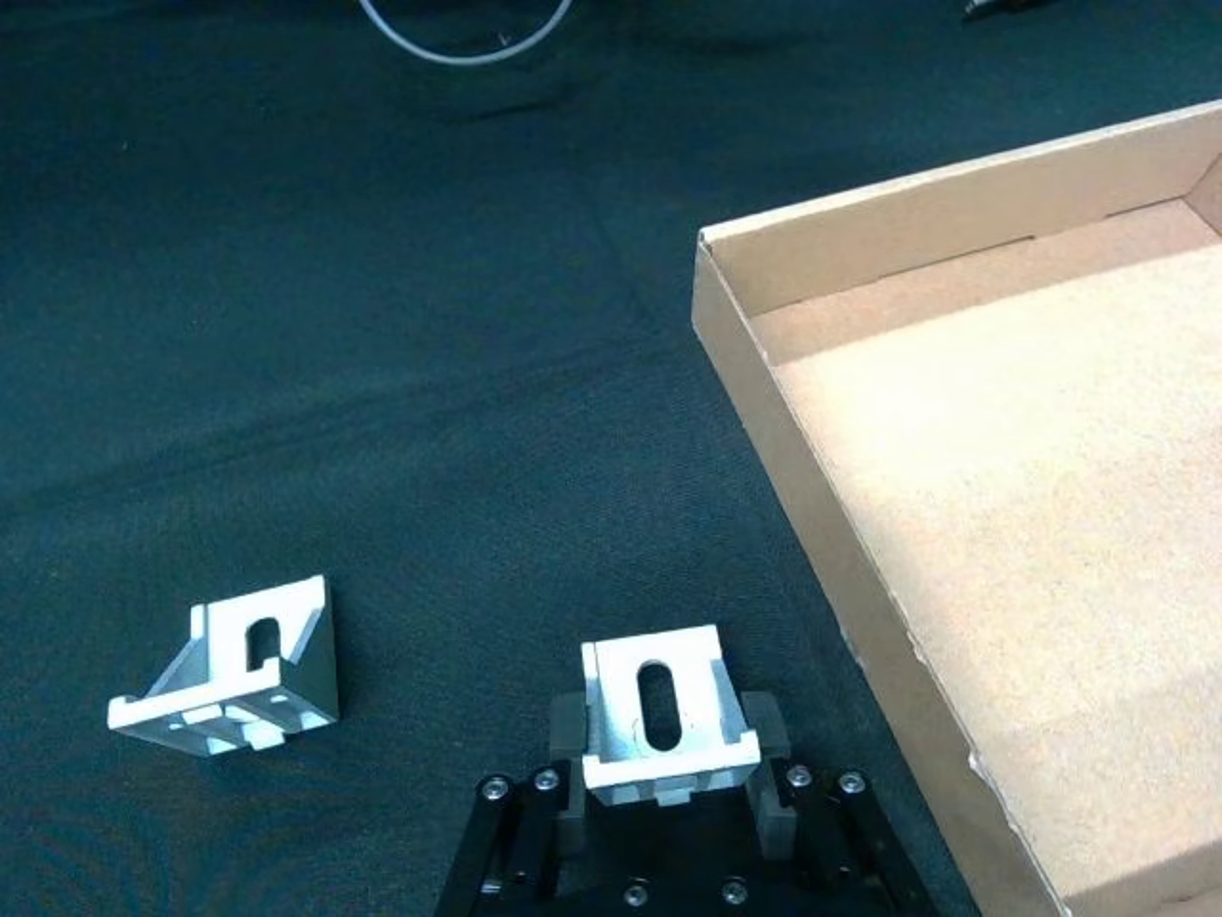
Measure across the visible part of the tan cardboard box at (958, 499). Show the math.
Physical span ≈ 19.6 cm
Edge pixels: (958, 165), (958, 864)
Span in the image = 864 - 165 = 699 px
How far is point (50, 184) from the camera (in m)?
0.29
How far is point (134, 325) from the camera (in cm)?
25.5
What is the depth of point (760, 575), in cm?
20.8
